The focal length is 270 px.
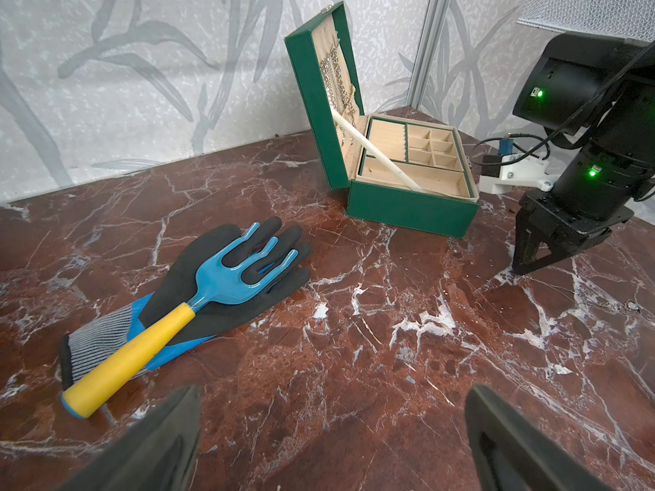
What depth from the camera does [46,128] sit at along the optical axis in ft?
1.276

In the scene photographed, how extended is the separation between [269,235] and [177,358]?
0.504ft

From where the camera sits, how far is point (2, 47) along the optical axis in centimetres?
33.1

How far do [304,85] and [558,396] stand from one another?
1.266 ft

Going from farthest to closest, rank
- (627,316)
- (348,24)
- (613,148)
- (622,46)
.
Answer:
(348,24)
(627,316)
(613,148)
(622,46)

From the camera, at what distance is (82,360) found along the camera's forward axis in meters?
0.229

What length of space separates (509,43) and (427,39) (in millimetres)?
200

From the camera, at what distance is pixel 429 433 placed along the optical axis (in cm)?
22.8

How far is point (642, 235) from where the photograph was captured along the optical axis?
1.441ft

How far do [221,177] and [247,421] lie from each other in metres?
0.349

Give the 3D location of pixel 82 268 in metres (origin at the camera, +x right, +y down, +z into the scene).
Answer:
(-0.277, 0.024, 0.313)

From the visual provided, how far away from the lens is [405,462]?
0.214 meters

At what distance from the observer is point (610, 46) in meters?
0.219

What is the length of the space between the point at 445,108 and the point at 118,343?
84.1 cm

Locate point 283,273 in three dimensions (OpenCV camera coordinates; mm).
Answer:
(-48, 29, 306)

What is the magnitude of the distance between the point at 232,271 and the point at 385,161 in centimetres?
22.9

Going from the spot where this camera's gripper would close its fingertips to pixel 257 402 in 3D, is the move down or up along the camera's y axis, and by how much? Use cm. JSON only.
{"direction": "down", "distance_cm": 7.5}

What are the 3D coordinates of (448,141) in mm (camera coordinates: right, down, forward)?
(219, -176, 495)

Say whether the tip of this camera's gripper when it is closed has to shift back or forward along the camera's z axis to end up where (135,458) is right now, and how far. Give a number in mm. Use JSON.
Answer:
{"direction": "back", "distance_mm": 28}

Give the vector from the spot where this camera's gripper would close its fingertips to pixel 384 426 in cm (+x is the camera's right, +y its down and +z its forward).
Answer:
(4.6, 9.1, 13.4)

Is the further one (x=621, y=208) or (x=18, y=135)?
(x=18, y=135)

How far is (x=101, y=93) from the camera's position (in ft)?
1.326

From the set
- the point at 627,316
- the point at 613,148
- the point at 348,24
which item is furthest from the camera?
the point at 348,24

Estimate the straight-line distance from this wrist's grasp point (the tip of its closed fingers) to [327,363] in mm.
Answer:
175

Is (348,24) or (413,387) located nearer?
(413,387)

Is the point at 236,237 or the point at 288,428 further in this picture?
the point at 236,237

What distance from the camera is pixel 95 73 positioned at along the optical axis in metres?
0.390
